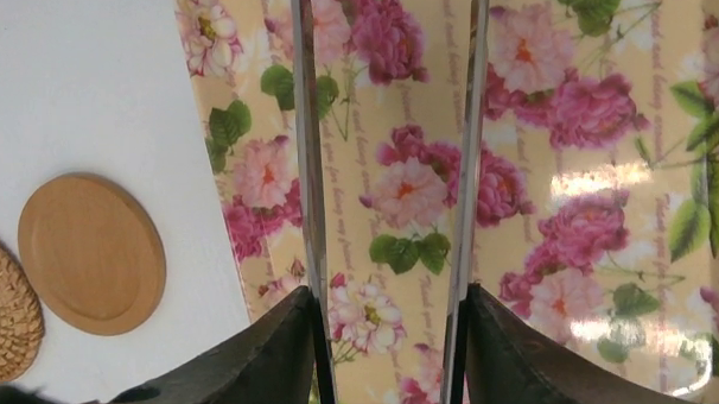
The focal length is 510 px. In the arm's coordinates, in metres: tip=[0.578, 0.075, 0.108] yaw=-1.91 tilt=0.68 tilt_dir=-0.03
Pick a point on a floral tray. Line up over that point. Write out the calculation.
Floral tray: pixel (613, 256)
Spot straight below the gripper: (435, 232)
Gap right in the picture ≈ 0.075 m
Gap up in the picture ≈ -0.008 m
Picture right, in the arm's axes = (cos(yaw), sin(yaw)) = (cos(-1.91), sin(-1.91)) = (-0.333, -0.943)
Picture up, in the arm's axes = (-sin(yaw), cos(yaw)) = (0.943, -0.333)
Move = gap right × picture right + gap up × picture up = 0.075 × (-0.333, -0.943) + (-0.008) × (0.943, -0.333) = (-0.033, -0.068) m
New position = tip + move = (0.578, 0.075) + (-0.033, -0.068) = (0.545, 0.007) m
Distance to move = √((-0.033)² + (-0.068)²) = 0.076 m
Lined up already (within 0.02 m)? 0.076 ≥ 0.02, so no
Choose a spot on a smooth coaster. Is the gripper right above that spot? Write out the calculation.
Smooth coaster: pixel (90, 244)
Spot straight below the gripper: (435, 232)
Gap right in the picture ≈ -0.185 m
Gap up in the picture ≈ -0.016 m
Picture right, in the arm's axes = (cos(yaw), sin(yaw)) = (cos(-1.91), sin(-1.91)) = (-0.333, -0.943)
Picture up, in the arm's axes = (-sin(yaw), cos(yaw)) = (0.943, -0.333)
Move = gap right × picture right + gap up × picture up = -0.185 × (-0.333, -0.943) + (-0.016) × (0.943, -0.333) = (0.047, 0.180) m
New position = tip + move = (0.578, 0.075) + (0.047, 0.180) = (0.625, 0.255) m
Distance to move = √(0.047² + 0.180²) = 0.186 m
Lined up (within 0.02 m)? 0.186 ≥ 0.02, so no
